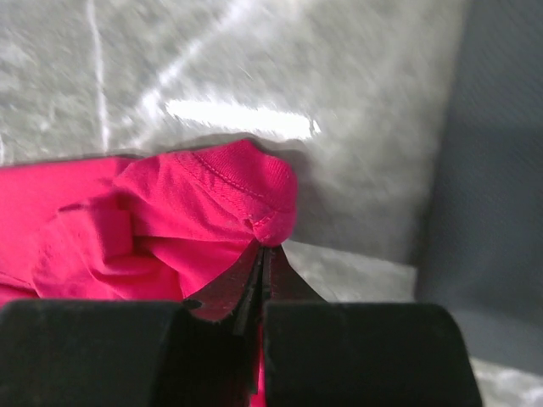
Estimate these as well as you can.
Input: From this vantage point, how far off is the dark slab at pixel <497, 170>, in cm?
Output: 9.2 centimetres
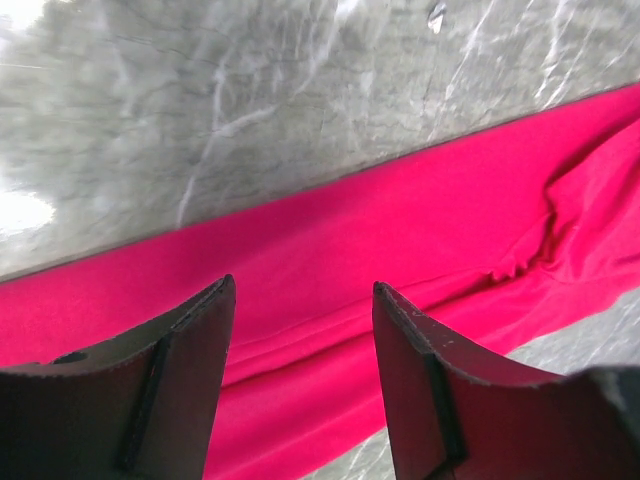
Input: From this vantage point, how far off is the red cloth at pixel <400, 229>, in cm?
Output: 23.1 centimetres
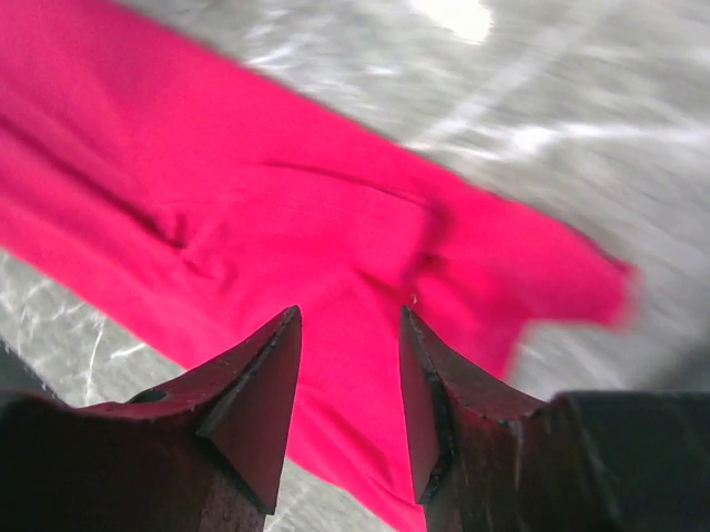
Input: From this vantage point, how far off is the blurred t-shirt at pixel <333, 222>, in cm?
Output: 22.2 centimetres
